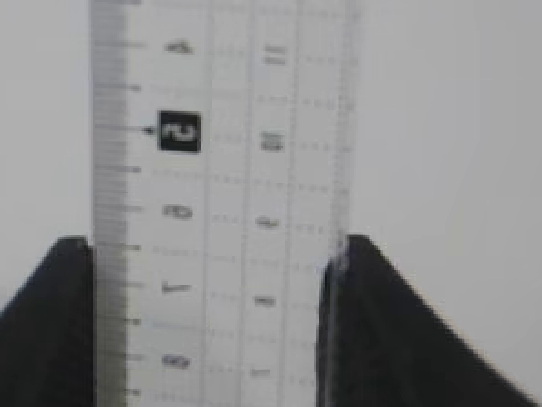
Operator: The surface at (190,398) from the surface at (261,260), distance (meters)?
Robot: They're about 0.022 m apart.
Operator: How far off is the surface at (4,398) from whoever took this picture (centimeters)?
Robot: It's roughly 8.1 cm from the lens.
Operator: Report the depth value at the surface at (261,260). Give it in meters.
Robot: It's 0.116 m away.
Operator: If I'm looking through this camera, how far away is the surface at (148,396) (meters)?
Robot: Somewhere near 0.125 m.
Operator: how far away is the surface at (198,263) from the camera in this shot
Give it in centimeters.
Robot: Around 11.6 cm.
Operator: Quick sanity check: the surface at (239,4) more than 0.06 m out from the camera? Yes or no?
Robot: Yes.
